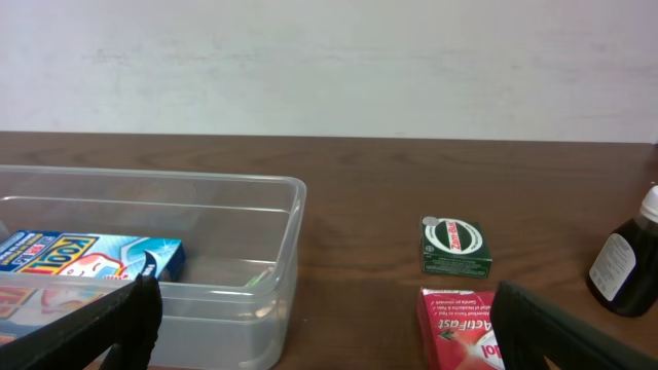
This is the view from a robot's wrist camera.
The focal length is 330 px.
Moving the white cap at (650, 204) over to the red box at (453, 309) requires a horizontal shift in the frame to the left.
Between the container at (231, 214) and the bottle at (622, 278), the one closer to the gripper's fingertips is the container.
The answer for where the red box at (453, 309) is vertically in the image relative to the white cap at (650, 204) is down.
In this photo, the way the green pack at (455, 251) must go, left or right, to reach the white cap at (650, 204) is right.
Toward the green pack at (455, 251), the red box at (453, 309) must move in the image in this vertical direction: up.
